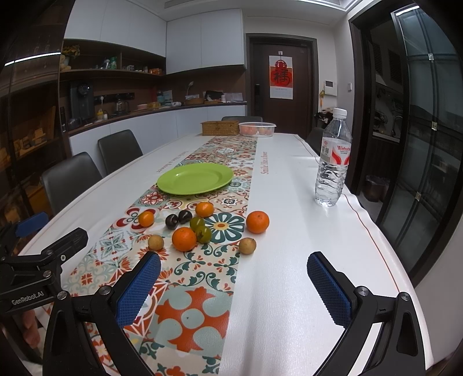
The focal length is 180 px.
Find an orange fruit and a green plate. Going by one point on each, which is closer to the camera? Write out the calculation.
Orange fruit: at (257, 221), depth ≈ 29.5 cm
Green plate: at (198, 178), depth ≈ 51.4 cm
Depths: 29.5 < 51.4
Answer: orange fruit
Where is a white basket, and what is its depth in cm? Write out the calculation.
Position in the image: (251, 130)
Edges: (239, 129), (274, 129)
Size in pixels = 274 - 239 = 35 px
Physical size ≈ 23.3 cm
Depth = focal length × physical size / size in pixels = 180 × 23.3 / 35 = 119.8 cm
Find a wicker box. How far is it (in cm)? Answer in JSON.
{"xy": [211, 128], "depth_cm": 117.8}
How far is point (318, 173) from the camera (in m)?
0.38
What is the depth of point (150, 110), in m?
1.75
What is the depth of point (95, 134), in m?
0.90
